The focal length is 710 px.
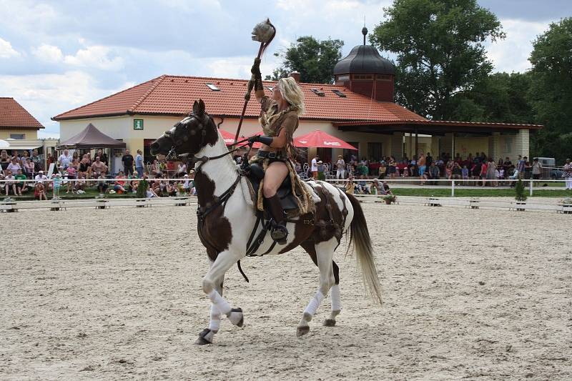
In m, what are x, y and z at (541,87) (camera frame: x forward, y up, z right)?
(60.53, 8.82, 21.89)

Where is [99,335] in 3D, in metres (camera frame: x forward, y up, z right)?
(6.65, -1.37, -1.76)

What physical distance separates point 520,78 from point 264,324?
227ft

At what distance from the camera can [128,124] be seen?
112ft

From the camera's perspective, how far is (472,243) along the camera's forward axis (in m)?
13.5

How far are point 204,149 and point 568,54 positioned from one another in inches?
2290

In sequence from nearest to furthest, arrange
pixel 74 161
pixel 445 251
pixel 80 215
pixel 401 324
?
pixel 401 324, pixel 445 251, pixel 80 215, pixel 74 161

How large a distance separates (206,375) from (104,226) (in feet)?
39.6

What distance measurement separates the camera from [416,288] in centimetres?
901

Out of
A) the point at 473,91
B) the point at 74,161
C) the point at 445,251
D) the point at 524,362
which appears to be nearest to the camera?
the point at 524,362

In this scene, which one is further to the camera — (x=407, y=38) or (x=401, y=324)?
(x=407, y=38)

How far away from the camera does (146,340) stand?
646 cm

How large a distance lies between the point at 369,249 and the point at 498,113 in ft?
203

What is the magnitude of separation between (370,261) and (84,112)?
33.7 metres

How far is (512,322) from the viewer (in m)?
7.07

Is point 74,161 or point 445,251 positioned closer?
point 445,251

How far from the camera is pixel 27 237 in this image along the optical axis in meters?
14.6

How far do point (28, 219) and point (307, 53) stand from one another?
46.5 meters

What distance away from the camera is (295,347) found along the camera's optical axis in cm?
634

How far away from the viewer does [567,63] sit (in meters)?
58.9

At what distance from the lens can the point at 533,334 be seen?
6.57 meters

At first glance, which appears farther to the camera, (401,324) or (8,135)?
(8,135)

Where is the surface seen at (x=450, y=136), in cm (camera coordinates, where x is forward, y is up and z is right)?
(4397, 334, 1021)
